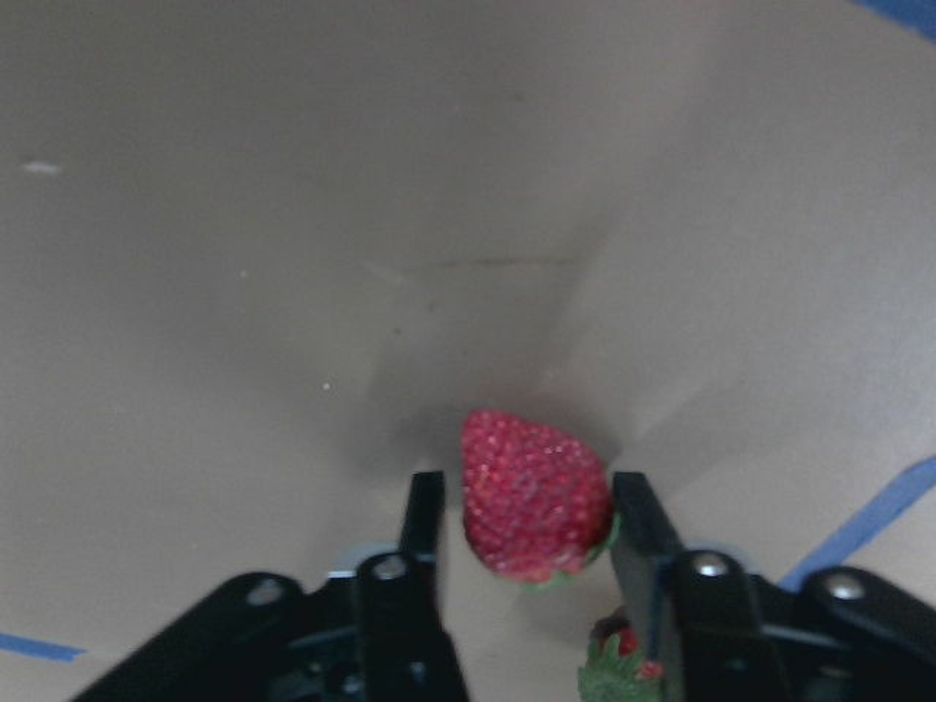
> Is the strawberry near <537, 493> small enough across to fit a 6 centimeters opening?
yes
